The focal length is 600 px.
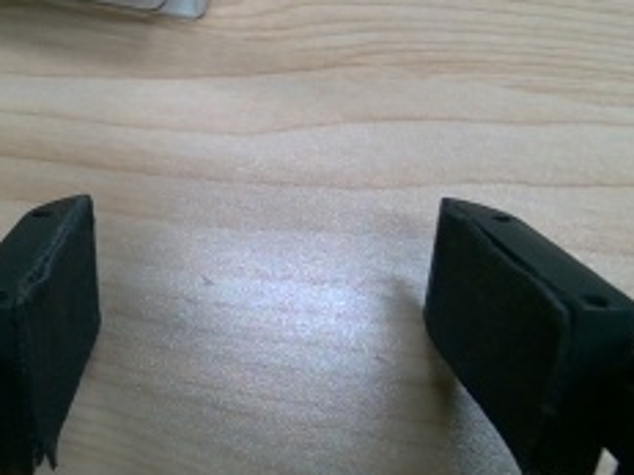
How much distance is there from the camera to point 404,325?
112mm

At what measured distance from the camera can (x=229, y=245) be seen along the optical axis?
0.114m

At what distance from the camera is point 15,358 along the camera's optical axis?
0.199 ft

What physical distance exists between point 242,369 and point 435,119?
0.070 m

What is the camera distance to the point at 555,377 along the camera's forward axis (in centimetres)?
7.3

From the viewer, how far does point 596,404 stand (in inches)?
2.93

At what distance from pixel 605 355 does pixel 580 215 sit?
0.063 metres

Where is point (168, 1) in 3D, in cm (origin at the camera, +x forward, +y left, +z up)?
(13.5, 3.5, 5.6)

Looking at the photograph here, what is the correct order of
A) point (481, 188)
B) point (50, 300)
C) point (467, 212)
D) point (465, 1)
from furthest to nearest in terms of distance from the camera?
point (465, 1) > point (481, 188) > point (467, 212) > point (50, 300)

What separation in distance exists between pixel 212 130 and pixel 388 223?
0.135ft

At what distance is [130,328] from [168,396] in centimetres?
1.4

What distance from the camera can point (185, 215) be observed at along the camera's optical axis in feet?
0.377

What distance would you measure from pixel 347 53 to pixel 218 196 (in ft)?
0.161

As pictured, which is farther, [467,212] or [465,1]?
[465,1]

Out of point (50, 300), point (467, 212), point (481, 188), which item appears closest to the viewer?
point (50, 300)

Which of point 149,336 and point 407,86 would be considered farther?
point 407,86

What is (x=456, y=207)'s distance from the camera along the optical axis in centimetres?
9.3

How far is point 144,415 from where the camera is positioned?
0.317 feet

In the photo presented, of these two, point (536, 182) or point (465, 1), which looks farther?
point (465, 1)

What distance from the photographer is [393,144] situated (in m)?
0.131

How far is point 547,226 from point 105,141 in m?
0.091

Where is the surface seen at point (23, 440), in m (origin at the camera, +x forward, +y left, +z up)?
(0.064, 0.033, -0.023)

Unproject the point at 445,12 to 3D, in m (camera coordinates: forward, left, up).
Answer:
(0.152, -0.031, 0.055)
